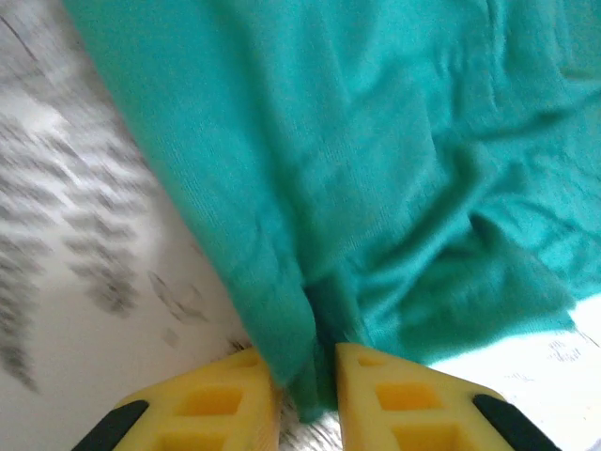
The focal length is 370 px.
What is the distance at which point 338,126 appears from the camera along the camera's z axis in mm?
94

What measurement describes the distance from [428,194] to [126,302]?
8.5 cm

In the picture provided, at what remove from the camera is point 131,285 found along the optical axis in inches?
3.22

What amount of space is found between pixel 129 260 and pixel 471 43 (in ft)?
0.38

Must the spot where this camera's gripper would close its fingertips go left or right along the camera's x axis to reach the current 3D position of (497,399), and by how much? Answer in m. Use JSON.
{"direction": "right", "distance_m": 0.032}

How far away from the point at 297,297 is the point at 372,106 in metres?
0.06

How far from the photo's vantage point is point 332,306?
3.72 inches

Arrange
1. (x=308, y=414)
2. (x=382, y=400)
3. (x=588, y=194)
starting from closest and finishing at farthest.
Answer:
1. (x=382, y=400)
2. (x=308, y=414)
3. (x=588, y=194)

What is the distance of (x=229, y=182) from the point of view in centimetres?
8.4

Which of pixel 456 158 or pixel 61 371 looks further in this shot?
pixel 456 158

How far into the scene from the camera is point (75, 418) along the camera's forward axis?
7.9 cm

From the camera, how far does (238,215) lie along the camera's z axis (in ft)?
0.28

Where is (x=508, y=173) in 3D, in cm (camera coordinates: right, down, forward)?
(6.6, -1.7, 11.7)

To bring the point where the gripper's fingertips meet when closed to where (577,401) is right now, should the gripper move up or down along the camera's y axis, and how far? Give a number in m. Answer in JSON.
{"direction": "down", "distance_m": 0.036}

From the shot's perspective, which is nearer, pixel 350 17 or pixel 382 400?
pixel 382 400

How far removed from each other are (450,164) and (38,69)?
105mm

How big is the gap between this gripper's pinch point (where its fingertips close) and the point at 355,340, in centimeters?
1.3

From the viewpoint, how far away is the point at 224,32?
0.271ft

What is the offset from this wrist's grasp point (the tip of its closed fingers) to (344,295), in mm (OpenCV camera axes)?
(9, -16, 1)

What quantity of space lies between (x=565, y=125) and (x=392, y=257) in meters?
0.08

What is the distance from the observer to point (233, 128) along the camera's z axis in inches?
3.35

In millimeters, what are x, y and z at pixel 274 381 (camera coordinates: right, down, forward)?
(-6, 32, 75)

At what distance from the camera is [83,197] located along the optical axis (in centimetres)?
7.7

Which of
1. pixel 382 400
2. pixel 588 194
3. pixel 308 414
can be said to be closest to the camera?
pixel 382 400

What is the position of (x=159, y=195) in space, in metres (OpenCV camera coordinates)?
(-0.033, -0.007, 0.083)

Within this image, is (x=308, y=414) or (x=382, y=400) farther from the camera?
(x=308, y=414)

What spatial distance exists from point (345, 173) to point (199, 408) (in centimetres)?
6.3
